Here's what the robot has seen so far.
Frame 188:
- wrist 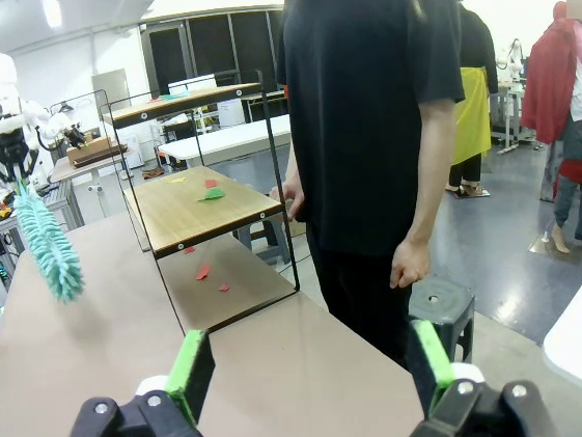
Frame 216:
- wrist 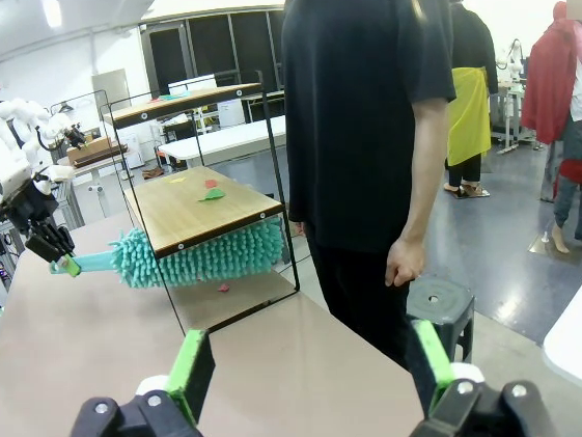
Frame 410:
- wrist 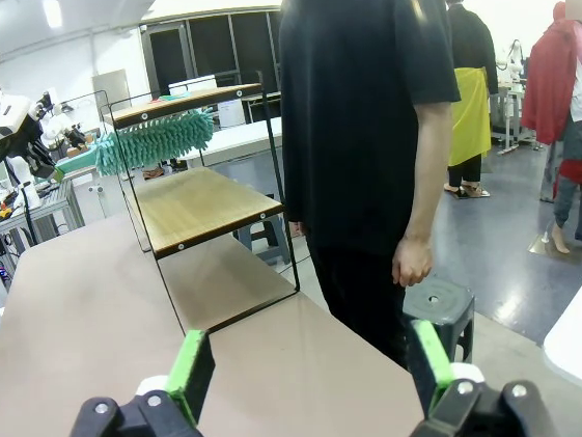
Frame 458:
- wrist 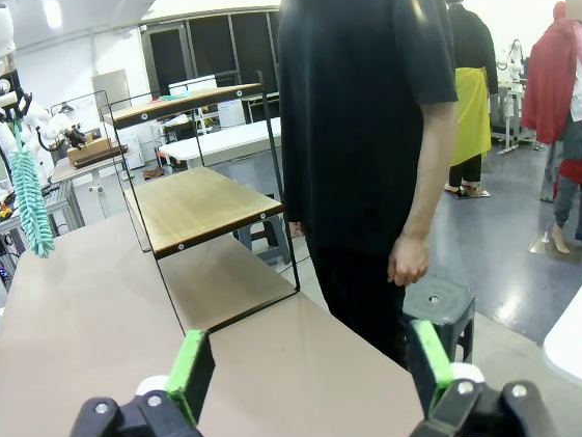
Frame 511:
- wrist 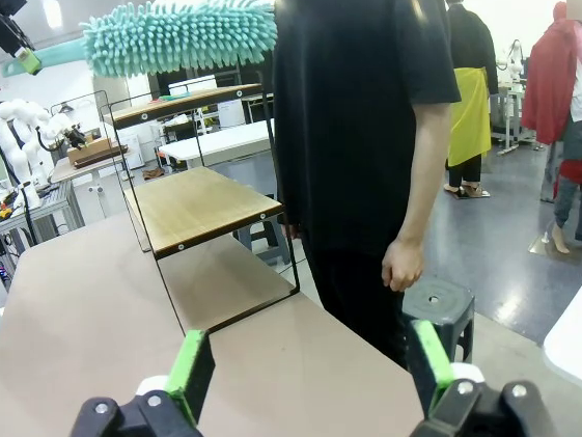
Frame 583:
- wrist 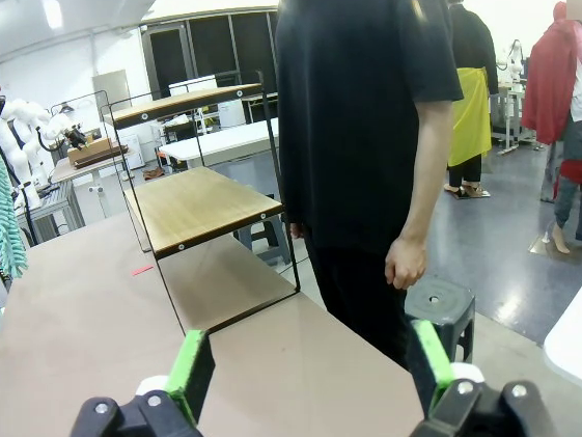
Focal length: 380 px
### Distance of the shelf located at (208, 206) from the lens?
24.1 inches.

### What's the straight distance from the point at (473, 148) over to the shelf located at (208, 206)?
92.3 inches.

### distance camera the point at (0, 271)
80.8 inches.

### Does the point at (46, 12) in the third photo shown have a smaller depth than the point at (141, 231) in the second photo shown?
No.

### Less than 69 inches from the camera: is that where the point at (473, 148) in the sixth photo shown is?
No.

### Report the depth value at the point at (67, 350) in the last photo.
21.4 inches.

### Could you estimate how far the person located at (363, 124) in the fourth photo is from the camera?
24.7 inches.

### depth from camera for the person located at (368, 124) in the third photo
24.8 inches.

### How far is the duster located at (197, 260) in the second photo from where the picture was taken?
22.8 inches.

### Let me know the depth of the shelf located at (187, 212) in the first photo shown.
23.5 inches.

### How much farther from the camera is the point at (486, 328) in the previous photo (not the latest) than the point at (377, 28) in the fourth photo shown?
34.8 inches.

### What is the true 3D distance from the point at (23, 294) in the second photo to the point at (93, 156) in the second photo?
66.4 inches.

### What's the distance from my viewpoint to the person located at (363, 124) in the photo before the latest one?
24.6 inches.

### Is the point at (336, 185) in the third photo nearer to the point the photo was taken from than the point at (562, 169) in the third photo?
Yes.

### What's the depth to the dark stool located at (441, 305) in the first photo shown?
44.7 inches.

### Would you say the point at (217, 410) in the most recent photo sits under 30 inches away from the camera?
Yes.

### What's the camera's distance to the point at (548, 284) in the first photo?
62.8 inches.

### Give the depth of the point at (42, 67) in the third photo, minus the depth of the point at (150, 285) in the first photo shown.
150.3 inches.

